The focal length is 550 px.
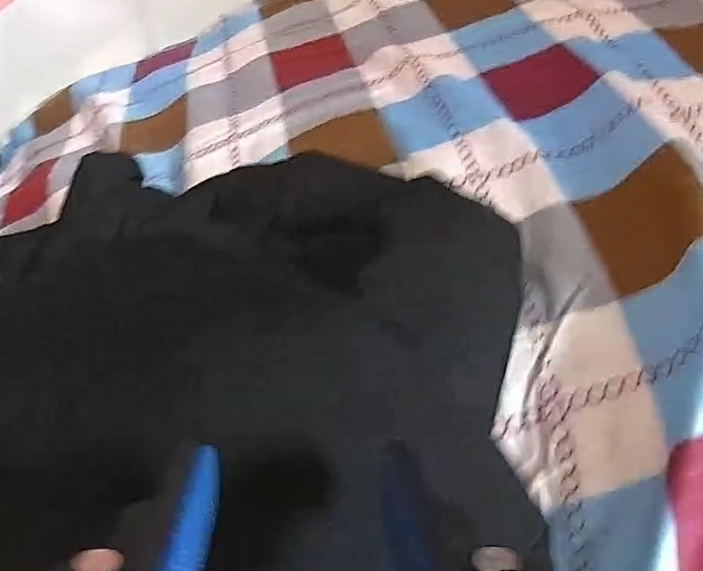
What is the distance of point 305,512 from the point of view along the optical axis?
14.4 centimetres

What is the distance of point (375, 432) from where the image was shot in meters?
0.161

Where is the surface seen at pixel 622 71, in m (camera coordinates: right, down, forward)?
(0.182, -0.142, 0.313)

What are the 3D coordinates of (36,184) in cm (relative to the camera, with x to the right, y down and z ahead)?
(-31.3, -10.6, 48.0)

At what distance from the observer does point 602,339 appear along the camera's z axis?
22.0cm

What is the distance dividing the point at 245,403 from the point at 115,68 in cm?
56.5

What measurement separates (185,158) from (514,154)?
257 millimetres

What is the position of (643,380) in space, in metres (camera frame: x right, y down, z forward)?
(0.121, 0.037, 0.201)

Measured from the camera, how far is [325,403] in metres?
0.162

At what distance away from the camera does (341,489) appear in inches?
5.85

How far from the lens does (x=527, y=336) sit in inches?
9.25

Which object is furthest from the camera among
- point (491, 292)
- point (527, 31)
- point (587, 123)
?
point (527, 31)

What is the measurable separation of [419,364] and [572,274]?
0.109 meters

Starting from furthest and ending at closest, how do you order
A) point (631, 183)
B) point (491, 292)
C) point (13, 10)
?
point (13, 10)
point (631, 183)
point (491, 292)

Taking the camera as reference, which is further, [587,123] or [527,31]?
[527,31]

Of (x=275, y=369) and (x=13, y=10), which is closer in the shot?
(x=275, y=369)

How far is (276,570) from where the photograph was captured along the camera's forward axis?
0.135 metres

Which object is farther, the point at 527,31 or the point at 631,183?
the point at 527,31

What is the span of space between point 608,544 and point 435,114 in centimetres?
28.5

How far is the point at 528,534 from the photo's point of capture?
0.538 ft

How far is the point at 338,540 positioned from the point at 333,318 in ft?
0.238

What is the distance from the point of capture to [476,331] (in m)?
0.200

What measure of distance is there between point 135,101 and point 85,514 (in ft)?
1.533
